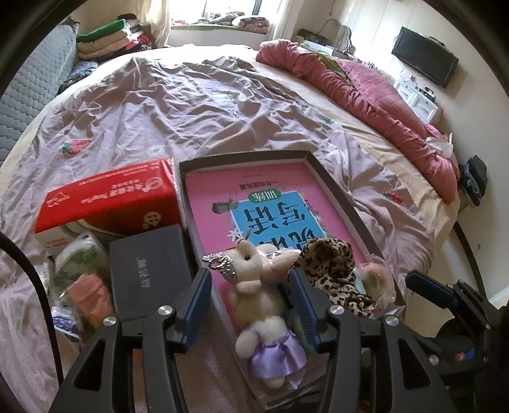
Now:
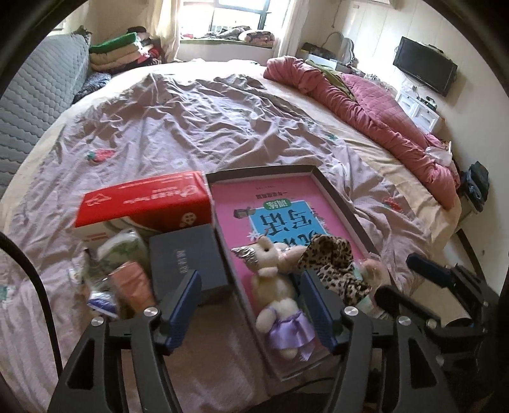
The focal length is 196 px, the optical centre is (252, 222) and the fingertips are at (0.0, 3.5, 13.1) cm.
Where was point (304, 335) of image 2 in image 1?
[294, 362]
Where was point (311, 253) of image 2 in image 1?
[304, 262]
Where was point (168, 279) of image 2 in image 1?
[129, 294]
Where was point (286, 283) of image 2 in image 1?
[272, 297]
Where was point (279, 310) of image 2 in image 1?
[262, 332]
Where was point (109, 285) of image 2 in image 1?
[67, 302]
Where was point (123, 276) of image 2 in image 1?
[80, 291]
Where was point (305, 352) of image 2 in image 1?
[294, 380]
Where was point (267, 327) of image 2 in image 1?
[248, 352]
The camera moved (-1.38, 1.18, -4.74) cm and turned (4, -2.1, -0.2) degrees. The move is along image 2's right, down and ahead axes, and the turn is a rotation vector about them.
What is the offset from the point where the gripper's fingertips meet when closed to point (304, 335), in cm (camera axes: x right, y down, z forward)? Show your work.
In image 1: (294, 362)
Lens distortion: too large to triangulate
Depth ~ 16.8 cm
Right of the camera ~ 5.3 cm
Down from the camera ~ 11.5 cm
Offset = (right, down, depth) - fingertips = (5.3, 11.5, 16.8) - (0.0, 3.5, 13.1) = (5.3, 8.0, 3.7) cm
Is that point where the fingertips would close? no
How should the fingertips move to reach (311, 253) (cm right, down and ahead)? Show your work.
In image 1: (304, 262)
Lens distortion: small
Without the rotation = (304, 262) rotated by (-4, 2.1, 0.2) degrees = (313, 277)
Disparity in y = 277 - 253 = 24 px
Pixels from centre = 277 - 222 = 55 px
Depth = (focal length * move down - pixels from centre * move ahead) / disparity = (196 * 1.18 - 55 * (-4.74)) / 24 = (231.28 - (-260.7)) / 24 = 491.98 / 24 = 20.5 cm
Right of the camera ~ 6.4 cm
Down from the camera ~ 3.4 cm
Offset = (right, down, depth) - fingertips = (6.4, 3.4, 20.5) - (0.0, 3.5, 13.1) = (6.4, -0.1, 7.4) cm
Is that point where the fingertips would close? no
